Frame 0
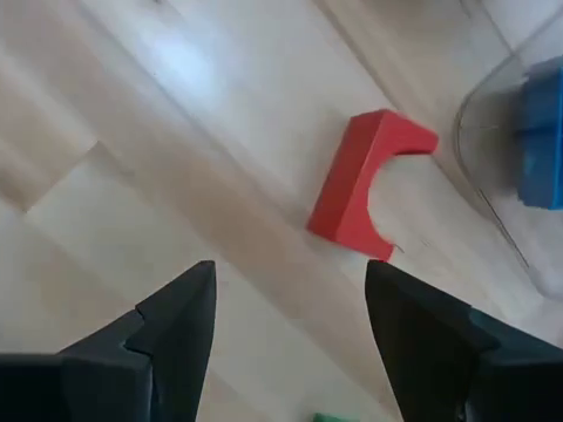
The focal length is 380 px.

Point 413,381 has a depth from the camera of 8.1 cm.
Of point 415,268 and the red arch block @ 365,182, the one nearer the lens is the red arch block @ 365,182.
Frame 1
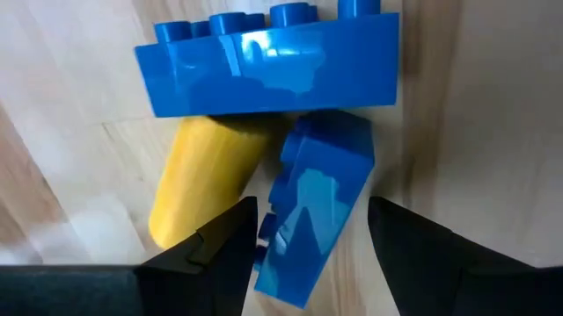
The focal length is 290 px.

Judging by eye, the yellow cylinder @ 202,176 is 8.5 cm from the camera.
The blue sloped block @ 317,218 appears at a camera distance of 8.3 cm.
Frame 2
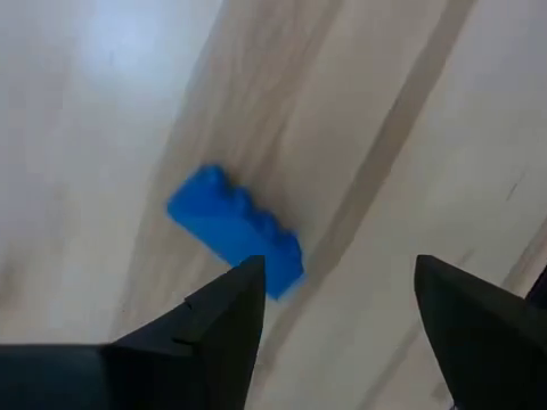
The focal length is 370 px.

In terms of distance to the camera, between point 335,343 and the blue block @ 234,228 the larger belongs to point 335,343.
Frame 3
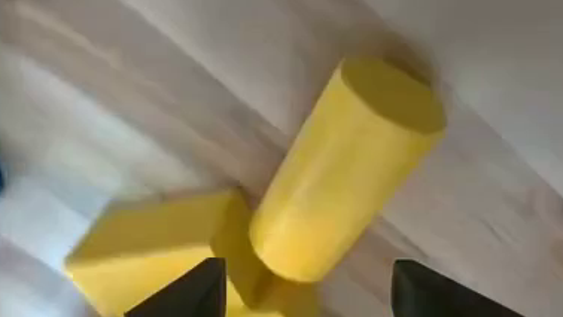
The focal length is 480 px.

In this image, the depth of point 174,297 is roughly 8.0 cm.
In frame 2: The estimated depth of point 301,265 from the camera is 15.7 cm.
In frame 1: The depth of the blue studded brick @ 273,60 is 6.2 cm.
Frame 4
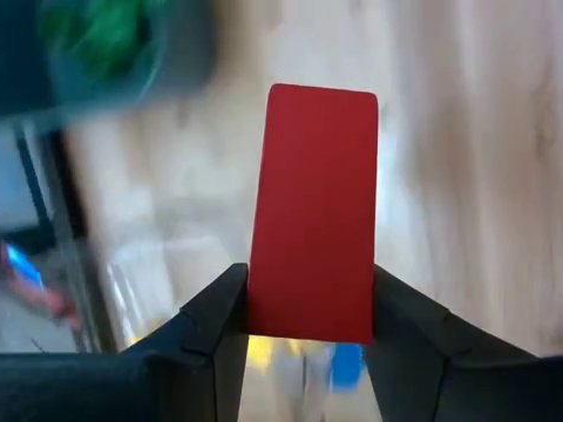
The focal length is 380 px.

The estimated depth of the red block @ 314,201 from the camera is 9.0 cm.
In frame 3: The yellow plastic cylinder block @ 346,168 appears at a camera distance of 11.5 cm.
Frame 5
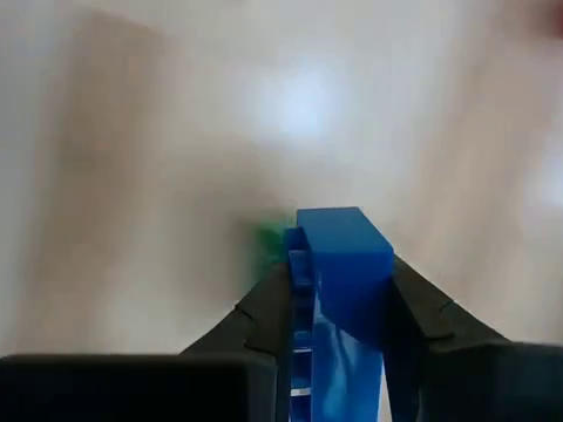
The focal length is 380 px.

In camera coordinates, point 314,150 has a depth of 20.6 cm.
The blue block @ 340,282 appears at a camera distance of 8.5 cm.
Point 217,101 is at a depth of 18.6 cm.
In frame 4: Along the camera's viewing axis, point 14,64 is 32.4 cm out.
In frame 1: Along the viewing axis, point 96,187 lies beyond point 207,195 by 4.4 cm.
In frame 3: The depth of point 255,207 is 16.4 cm.
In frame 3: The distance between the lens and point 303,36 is 12.8 cm.
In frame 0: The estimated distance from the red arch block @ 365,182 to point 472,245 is 9.8 cm.
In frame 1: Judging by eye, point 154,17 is 9.2 cm from the camera.
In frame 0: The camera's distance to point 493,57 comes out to 21.5 cm.
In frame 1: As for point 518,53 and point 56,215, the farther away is point 56,215.
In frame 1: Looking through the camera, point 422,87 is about 8.7 cm away.
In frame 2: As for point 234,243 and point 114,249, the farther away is point 114,249.
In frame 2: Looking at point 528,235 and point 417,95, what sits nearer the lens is point 417,95.
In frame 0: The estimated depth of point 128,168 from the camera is 16.5 cm.
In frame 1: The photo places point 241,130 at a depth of 8.1 cm.
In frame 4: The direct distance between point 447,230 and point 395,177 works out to 4.7 cm.
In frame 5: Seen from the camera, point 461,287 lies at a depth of 26.1 cm.
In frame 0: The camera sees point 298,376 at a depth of 20.5 cm.
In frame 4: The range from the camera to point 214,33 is 27.7 cm.
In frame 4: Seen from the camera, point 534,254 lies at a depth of 22.7 cm.
